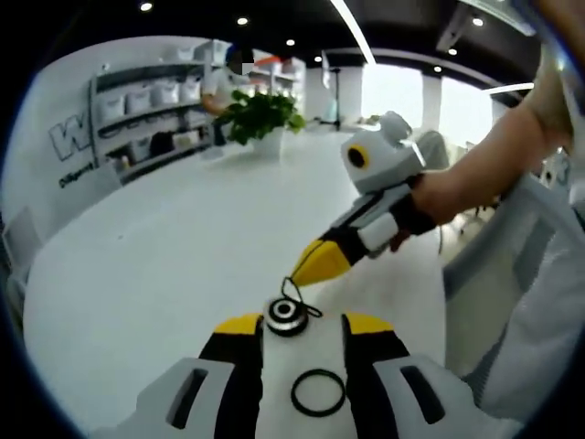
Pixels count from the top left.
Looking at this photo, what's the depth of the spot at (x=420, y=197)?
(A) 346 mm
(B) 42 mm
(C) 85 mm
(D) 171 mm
(D) 171 mm

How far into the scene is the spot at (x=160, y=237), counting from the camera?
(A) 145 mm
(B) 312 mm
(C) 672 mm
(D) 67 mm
(B) 312 mm

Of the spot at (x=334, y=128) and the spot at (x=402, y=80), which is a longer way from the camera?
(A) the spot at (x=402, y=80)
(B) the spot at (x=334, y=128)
(A) the spot at (x=402, y=80)

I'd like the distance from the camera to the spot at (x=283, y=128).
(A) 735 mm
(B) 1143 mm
(A) 735 mm

